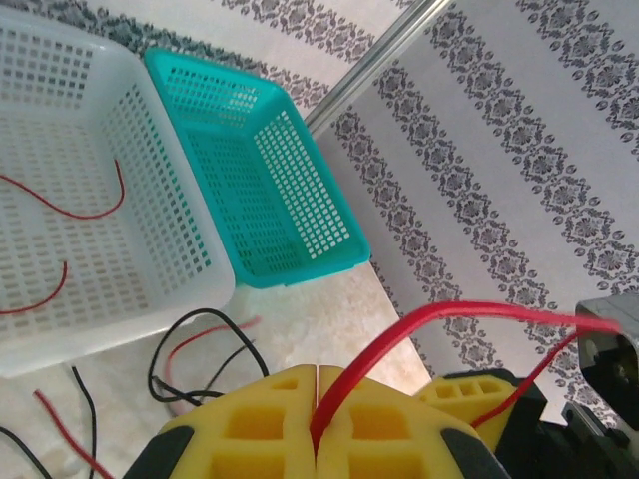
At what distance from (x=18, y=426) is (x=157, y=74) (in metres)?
0.401

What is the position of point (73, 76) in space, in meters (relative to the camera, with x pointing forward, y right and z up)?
(0.454, -0.280, 0.195)

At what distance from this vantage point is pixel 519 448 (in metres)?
0.207

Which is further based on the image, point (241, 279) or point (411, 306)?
point (411, 306)

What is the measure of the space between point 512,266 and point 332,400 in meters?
0.706

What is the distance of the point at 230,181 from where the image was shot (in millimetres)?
627

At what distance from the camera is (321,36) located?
692 millimetres

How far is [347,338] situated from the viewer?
63.0cm

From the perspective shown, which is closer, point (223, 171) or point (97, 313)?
point (97, 313)

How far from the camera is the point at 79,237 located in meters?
0.418

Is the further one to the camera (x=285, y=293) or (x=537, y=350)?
(x=537, y=350)

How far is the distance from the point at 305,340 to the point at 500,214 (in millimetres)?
409

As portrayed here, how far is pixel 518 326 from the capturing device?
0.686 m

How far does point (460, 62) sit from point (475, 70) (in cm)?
3.3

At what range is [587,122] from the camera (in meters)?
0.592

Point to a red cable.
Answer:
(400, 334)

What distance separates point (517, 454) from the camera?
0.208m

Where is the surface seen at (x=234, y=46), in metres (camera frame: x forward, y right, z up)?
(0.626, -0.126, 0.315)
